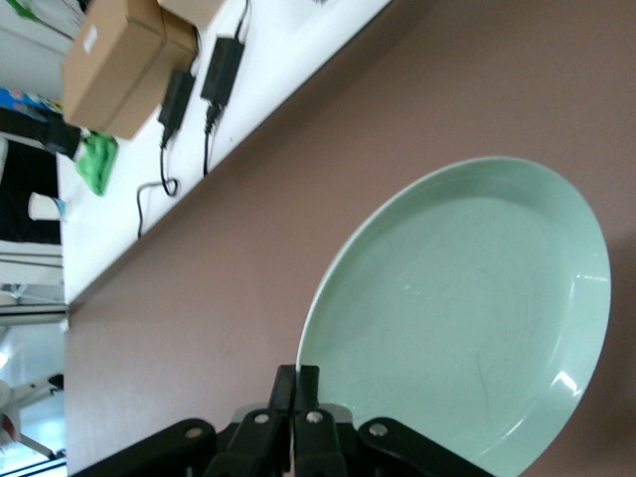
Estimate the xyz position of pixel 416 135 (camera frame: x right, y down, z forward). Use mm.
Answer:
(100, -111, 400)

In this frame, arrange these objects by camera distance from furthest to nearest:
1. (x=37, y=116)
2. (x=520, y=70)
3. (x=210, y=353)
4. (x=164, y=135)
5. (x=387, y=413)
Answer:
(x=37, y=116) > (x=164, y=135) > (x=210, y=353) > (x=520, y=70) > (x=387, y=413)

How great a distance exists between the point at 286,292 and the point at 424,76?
301mm

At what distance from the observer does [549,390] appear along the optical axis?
0.195 m

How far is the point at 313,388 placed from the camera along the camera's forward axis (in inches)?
5.56

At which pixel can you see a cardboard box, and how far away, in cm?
(119,60), 66.6 cm

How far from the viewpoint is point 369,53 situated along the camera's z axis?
448 millimetres

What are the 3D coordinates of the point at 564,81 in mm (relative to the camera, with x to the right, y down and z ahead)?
(202, -133, 317)

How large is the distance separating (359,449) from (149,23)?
740 mm

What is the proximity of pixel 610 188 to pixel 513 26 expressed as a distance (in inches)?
6.75

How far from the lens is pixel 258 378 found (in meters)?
0.522

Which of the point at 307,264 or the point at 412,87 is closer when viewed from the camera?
the point at 412,87

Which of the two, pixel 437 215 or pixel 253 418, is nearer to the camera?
pixel 253 418

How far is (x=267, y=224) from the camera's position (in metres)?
0.536

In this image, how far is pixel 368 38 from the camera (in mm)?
450

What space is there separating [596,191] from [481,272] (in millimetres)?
193

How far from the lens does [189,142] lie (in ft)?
2.263

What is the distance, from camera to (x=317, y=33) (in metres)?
0.510
